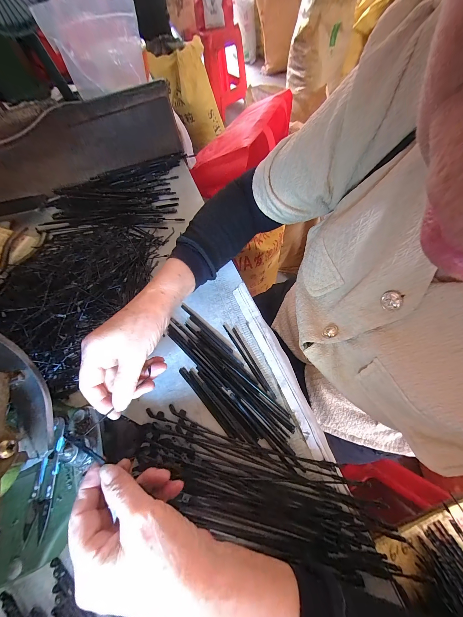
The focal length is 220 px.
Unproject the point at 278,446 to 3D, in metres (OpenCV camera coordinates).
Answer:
(0.049, 0.144, 0.231)

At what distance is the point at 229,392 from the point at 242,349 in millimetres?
54

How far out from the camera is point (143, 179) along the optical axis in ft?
1.448

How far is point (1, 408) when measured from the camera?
0.130 meters

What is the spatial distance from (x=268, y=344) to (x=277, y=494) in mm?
149

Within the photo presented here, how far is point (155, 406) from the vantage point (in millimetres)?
265

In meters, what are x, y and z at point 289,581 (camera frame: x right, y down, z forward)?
(0.039, 0.185, 0.151)

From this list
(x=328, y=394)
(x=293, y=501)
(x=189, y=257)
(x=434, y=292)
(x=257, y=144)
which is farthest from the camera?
(x=257, y=144)

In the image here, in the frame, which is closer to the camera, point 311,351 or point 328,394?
point 311,351

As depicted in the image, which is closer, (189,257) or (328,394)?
(189,257)

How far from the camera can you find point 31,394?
0.184 meters

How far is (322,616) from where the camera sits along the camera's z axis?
5.43 inches

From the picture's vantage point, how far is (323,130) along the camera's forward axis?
21.2 centimetres

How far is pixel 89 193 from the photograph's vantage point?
43.1 centimetres

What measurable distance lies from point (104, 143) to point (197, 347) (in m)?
0.435

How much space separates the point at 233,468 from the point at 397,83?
0.352m

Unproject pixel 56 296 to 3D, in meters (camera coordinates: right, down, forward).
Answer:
(-0.236, -0.016, 0.300)

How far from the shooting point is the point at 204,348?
28.5 centimetres

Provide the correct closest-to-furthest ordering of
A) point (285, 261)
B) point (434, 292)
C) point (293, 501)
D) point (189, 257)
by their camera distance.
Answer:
point (434, 292)
point (293, 501)
point (189, 257)
point (285, 261)

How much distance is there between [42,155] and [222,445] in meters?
0.553

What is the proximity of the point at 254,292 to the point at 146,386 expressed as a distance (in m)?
0.640

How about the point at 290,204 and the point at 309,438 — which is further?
the point at 290,204

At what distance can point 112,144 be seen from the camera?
1.404 ft
